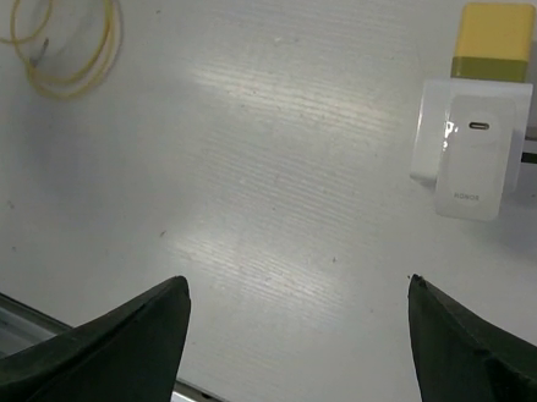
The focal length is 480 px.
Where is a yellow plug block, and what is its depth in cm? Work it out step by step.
Position in the image: (494, 33)
Endpoints: (490, 80), (496, 2)
Size in pixels = sqrt((496 - 490)^2 + (80 - 2)^2) = 78 px
Real size ≈ 4.5 cm
Depth = focal length * real size / size in pixels = 480 * 4.5 / 78 = 27.7 cm
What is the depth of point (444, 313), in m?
0.112
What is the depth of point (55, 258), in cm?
43.0
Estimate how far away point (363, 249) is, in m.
0.346
